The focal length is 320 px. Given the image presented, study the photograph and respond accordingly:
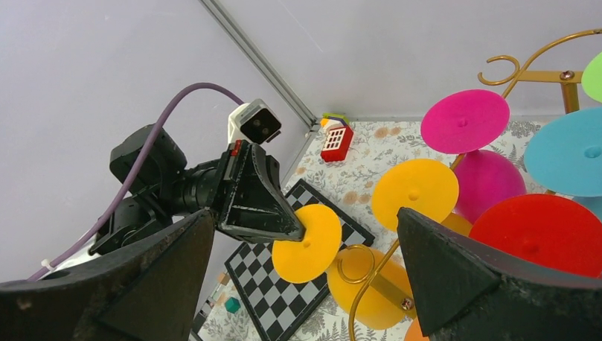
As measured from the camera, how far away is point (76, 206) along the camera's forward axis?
0.706 m

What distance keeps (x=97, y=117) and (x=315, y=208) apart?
63.7cm

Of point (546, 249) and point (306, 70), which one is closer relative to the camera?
point (546, 249)

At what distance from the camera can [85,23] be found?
0.681 meters

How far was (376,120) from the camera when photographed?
2.920 ft

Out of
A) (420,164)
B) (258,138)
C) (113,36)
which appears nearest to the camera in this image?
(420,164)

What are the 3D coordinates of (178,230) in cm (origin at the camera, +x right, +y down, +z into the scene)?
(-4.3, 2.1, 11.3)

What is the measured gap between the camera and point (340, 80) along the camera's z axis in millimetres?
853

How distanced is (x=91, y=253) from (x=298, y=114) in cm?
80.2

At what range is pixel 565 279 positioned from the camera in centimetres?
6.7

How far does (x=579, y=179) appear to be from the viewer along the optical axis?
20.2 centimetres

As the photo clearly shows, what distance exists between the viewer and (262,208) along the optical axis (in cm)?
32.3

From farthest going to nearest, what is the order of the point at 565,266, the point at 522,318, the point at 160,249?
the point at 565,266 > the point at 160,249 > the point at 522,318

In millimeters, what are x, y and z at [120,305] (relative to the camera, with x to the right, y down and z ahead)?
(-43, 32, 76)

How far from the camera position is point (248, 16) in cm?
82.6

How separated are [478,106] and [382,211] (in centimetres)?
13.1

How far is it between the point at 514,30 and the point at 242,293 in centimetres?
76.2

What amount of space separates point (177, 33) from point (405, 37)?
1.784 feet

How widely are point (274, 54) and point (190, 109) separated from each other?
0.276 metres

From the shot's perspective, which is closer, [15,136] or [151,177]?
[151,177]

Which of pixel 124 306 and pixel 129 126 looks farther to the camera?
pixel 129 126

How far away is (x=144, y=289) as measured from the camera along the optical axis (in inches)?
3.41

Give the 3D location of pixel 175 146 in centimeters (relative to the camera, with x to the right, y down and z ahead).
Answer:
(-14.3, -2.8, 36.8)
